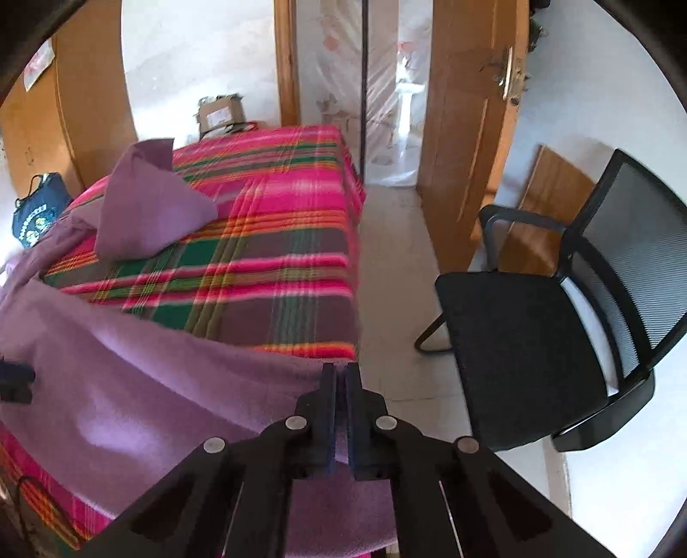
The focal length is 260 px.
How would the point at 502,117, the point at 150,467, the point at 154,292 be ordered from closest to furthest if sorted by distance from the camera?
the point at 150,467 < the point at 154,292 < the point at 502,117

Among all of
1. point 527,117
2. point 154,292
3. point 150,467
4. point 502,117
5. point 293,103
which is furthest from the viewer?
point 293,103

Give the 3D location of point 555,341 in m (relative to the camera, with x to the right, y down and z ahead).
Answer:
(0.514, 0.098, 0.469)

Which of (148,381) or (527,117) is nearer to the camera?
(148,381)

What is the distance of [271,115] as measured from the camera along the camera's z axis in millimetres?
1113

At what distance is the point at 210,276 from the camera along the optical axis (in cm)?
20.1

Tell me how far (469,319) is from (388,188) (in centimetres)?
146.0

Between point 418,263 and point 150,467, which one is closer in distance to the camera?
point 150,467

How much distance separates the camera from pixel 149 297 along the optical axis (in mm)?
188

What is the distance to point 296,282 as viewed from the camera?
0.632ft

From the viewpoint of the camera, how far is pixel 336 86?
1197mm

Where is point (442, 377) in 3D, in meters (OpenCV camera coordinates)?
(0.355, 0.269, 0.848)

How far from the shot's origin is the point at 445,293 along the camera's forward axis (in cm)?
58.3

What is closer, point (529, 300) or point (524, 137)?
point (529, 300)

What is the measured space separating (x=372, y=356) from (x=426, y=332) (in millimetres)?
215

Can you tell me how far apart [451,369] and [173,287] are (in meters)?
0.90

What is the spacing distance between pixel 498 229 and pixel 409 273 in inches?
18.10

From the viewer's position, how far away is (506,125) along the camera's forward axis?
0.49 meters

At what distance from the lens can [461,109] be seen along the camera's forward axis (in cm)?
75.2

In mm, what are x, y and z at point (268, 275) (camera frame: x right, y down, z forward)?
(-56, -19, 198)

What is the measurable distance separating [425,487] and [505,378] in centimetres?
50.6

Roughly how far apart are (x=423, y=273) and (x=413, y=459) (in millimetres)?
1196

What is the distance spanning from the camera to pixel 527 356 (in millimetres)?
457
